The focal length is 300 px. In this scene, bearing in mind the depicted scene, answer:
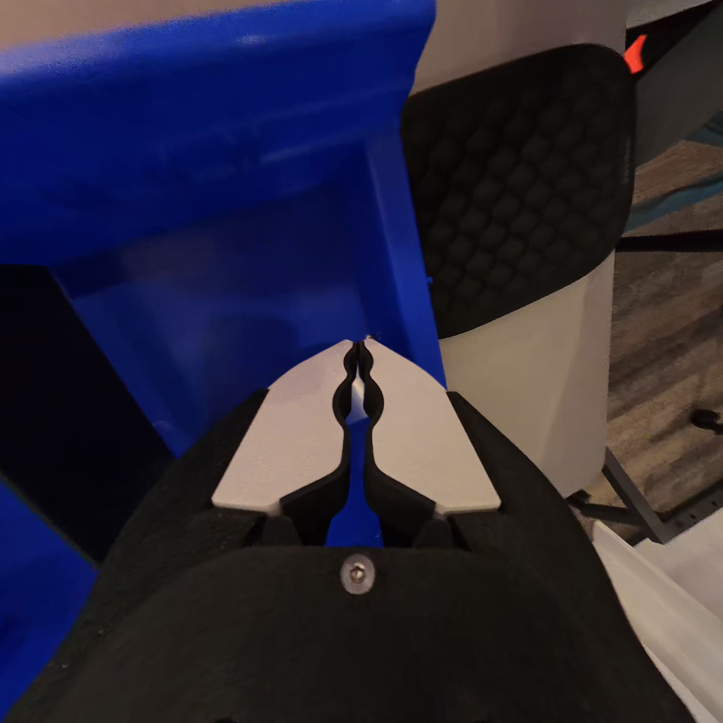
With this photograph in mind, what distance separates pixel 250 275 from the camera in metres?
0.158

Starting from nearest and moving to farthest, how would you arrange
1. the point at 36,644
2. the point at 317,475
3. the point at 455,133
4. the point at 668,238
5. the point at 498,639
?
the point at 498,639, the point at 317,475, the point at 455,133, the point at 36,644, the point at 668,238

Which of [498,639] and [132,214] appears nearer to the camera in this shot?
[498,639]

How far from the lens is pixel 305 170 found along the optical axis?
124 mm

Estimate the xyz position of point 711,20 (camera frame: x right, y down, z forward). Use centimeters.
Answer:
(33.5, -32.6, 29.0)

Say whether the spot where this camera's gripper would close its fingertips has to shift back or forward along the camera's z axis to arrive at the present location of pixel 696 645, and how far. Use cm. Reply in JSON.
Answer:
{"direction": "forward", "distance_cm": 132.0}

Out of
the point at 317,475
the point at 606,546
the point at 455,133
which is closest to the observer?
the point at 317,475

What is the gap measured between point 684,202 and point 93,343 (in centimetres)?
181.7

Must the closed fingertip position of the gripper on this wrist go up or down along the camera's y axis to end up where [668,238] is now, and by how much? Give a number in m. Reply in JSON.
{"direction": "up", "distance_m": 0.204}

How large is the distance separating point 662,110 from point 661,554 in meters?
2.778

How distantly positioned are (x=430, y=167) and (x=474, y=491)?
149 millimetres

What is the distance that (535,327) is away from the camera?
230mm

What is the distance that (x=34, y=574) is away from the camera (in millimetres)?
176

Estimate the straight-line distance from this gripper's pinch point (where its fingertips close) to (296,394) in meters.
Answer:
0.057

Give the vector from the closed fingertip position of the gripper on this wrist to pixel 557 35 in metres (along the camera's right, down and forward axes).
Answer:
(0.107, -0.168, 0.020)

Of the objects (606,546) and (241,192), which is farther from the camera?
(606,546)

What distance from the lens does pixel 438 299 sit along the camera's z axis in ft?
0.576

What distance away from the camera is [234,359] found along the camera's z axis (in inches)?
6.67

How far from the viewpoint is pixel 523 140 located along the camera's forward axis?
0.518ft

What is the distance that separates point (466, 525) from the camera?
61 millimetres

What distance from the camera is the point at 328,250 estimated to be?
0.541 feet

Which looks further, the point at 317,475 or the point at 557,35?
the point at 557,35

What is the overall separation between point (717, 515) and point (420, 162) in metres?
3.209

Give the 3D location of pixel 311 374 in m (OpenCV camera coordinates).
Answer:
(-0.017, 0.005, 0.103)

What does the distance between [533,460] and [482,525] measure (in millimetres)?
273

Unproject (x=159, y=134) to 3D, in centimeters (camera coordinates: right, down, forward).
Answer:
(-4.6, -5.1, 6.9)

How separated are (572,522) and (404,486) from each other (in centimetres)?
3.4
